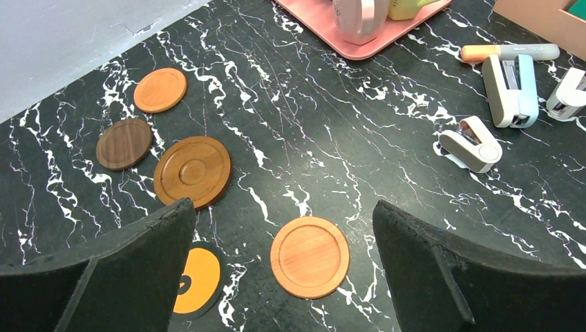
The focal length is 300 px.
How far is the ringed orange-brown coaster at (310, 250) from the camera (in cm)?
32.6
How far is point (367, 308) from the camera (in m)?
0.309
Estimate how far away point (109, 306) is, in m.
0.078
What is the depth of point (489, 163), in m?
0.329
